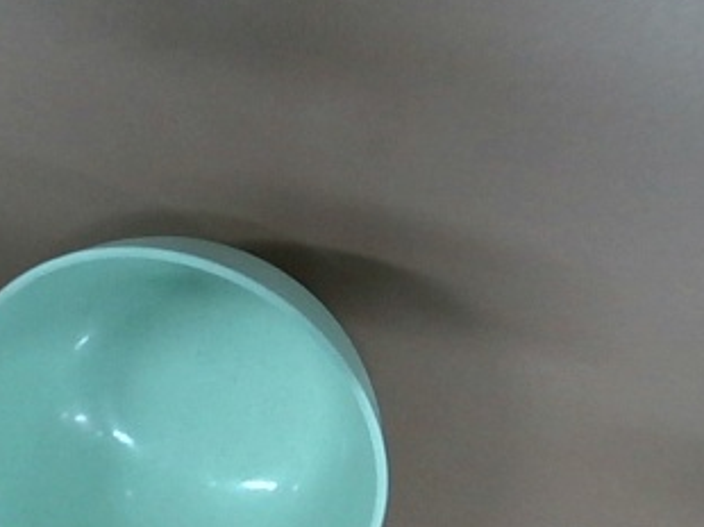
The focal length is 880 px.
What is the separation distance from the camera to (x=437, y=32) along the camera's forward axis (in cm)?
25.3

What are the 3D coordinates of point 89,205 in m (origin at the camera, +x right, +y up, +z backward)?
(-0.088, 0.020, -0.293)

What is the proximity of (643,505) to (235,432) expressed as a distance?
0.460ft

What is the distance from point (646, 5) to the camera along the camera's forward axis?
0.240 m

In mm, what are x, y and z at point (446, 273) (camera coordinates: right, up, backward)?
(30, -3, -279)

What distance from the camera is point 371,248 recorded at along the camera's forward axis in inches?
11.05

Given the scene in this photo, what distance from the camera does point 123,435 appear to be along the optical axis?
31.2cm

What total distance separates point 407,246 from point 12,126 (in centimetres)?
13.6

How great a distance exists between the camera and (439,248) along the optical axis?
0.907ft

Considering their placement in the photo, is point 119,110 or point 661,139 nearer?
point 661,139

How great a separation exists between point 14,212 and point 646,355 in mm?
214

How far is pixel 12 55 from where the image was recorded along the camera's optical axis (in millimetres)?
278

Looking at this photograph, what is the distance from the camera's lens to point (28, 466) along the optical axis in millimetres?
296

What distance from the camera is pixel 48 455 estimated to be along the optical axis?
30.1cm

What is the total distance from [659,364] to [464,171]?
3.43 inches

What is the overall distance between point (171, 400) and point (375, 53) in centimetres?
14.0

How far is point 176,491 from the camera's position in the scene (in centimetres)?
31.2

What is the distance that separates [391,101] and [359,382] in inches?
3.31

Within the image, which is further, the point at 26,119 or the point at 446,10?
the point at 26,119

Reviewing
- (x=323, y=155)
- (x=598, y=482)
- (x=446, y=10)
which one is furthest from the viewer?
(x=598, y=482)

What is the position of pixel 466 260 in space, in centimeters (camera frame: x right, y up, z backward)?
(3.6, 0.1, -27.6)

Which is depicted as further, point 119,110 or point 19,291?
point 119,110

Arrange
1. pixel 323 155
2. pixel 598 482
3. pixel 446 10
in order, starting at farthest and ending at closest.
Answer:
pixel 598 482 → pixel 323 155 → pixel 446 10
